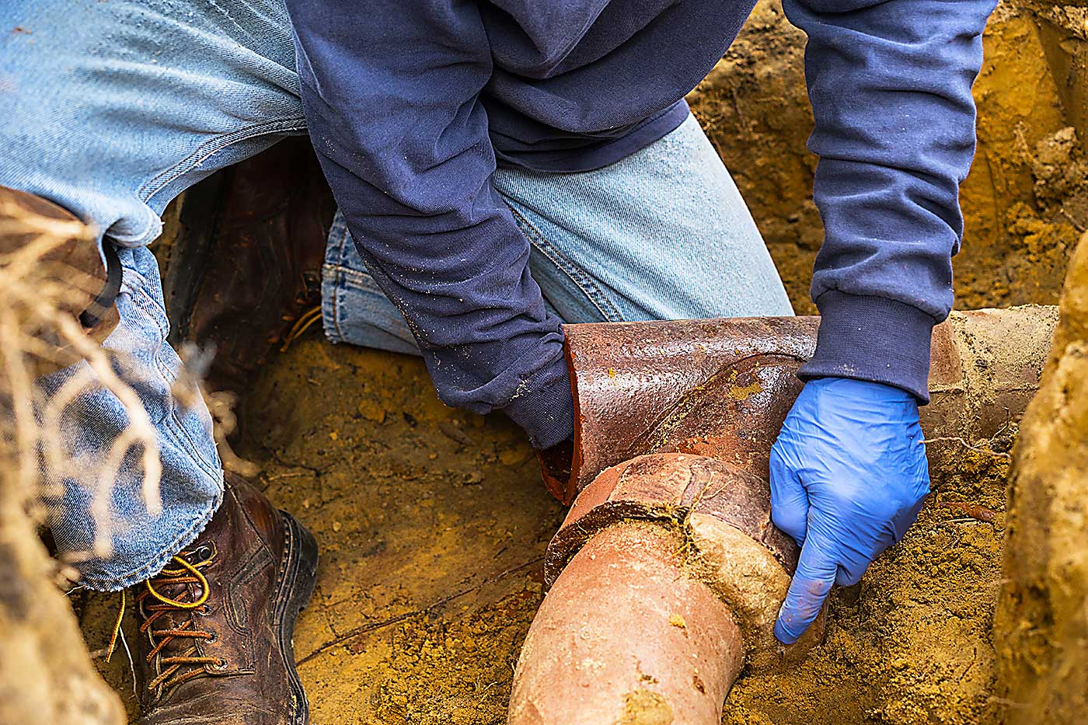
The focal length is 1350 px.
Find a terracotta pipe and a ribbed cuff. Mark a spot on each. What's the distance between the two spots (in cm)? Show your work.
Terracotta pipe: at (763, 385), depth ≈ 98.2 cm
Ribbed cuff: at (872, 342), depth ≈ 90.9 cm
Offset across the image ≈ 6.8 cm
Depth offset = 98.2 − 90.9 = 7.3 cm
Total distance = √(offset across the image² + depth offset²) = √(6.8² + 7.3²) = 10.0 cm
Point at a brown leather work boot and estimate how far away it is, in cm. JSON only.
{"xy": [248, 258], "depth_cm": 127.6}
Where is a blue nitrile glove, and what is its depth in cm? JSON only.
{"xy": [842, 486], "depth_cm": 89.3}
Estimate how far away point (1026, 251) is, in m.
1.351
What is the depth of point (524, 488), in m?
1.259
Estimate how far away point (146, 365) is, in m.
0.945
